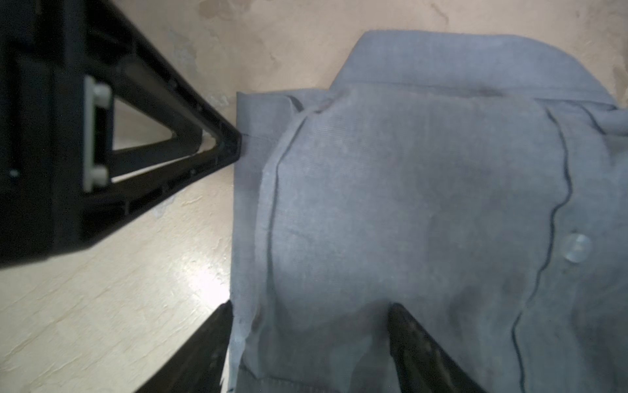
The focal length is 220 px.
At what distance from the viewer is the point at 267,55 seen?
0.152 meters

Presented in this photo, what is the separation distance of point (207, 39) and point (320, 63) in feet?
0.261

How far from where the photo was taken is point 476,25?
15.3 centimetres

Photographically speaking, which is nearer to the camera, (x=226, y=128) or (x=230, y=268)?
(x=226, y=128)

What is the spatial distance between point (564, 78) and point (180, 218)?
0.816 feet

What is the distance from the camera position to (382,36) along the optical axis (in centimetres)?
13.9

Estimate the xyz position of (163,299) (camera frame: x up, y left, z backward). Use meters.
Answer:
(-0.062, 0.091, -0.137)

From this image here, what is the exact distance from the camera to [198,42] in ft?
0.503

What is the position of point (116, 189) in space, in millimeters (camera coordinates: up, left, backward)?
(1, 61, -69)

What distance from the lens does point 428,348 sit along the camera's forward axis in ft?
0.228

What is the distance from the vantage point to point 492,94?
0.437 feet

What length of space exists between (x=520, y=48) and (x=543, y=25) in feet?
0.152

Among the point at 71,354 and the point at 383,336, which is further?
the point at 71,354

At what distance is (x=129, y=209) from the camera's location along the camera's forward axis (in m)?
0.073

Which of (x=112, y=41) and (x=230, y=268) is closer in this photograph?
(x=112, y=41)

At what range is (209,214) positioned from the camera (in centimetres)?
14.2

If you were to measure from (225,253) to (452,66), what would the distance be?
0.178m
